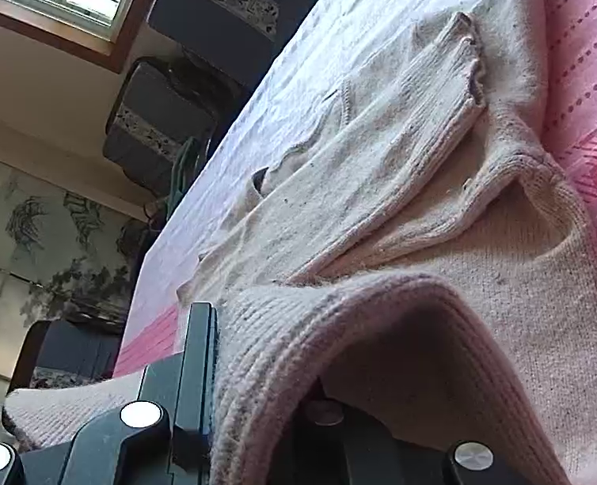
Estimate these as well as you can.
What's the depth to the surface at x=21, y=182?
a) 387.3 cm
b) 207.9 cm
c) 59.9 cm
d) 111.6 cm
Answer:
b
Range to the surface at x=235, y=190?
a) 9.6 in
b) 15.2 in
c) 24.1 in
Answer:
c
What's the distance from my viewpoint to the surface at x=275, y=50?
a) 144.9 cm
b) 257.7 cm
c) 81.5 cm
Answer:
a
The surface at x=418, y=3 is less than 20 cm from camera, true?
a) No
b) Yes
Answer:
a
